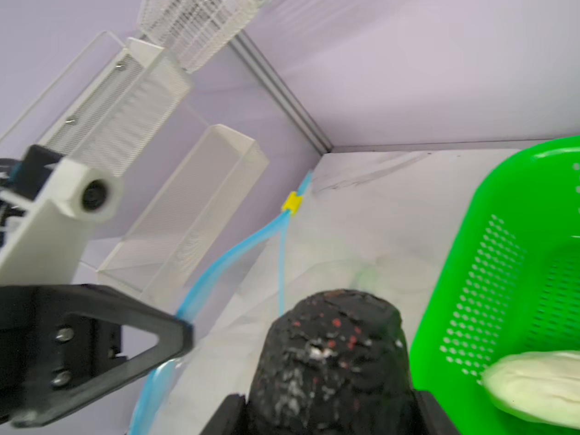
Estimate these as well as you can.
[INFO] depth at the spot at pixel 567,409: 18.7 cm
[INFO] the spot at pixel 368,208 vs the spot at pixel 48,395 nearer camera: the spot at pixel 48,395
[INFO] range to the spot at pixel 148,231: 61.0 cm
[INFO] depth to the spot at pixel 376,431: 6.9 cm
[INFO] d(the spot at pixel 48,395, the spot at pixel 414,365): 22.9 cm
